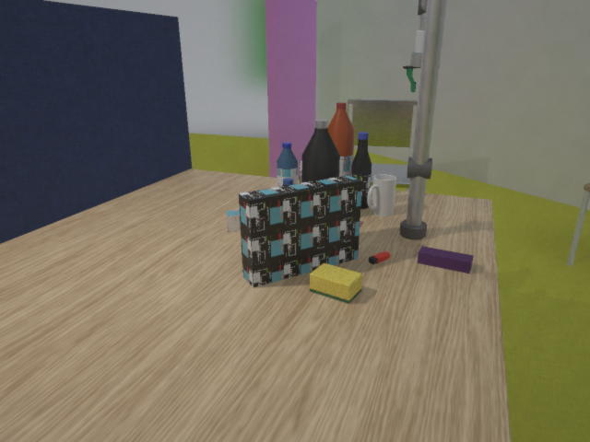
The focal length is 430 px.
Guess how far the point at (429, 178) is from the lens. Roughly 42 inches.
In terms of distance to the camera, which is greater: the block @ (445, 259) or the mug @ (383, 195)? The mug.
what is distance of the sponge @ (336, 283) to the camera Roughly 33 inches.
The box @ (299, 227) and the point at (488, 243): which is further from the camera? The point at (488, 243).
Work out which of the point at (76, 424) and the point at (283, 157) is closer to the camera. The point at (76, 424).
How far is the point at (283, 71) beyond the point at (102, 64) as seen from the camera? Roughly 85 inches.
